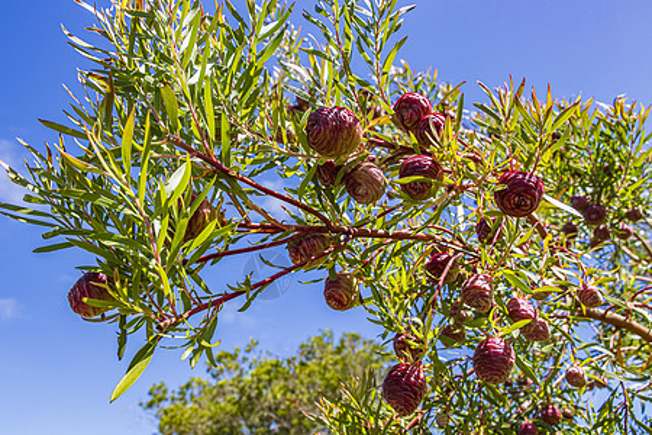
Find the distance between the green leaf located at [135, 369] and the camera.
about 17.2 in
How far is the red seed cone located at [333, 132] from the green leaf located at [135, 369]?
about 8.0 in
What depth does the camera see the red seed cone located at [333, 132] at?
about 19.1 in
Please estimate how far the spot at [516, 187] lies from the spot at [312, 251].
about 6.9 in
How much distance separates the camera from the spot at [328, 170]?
about 21.9 in
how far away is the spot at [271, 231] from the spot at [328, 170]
about 2.8 in
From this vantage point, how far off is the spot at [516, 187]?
about 19.8 in
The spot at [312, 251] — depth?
about 22.8 in
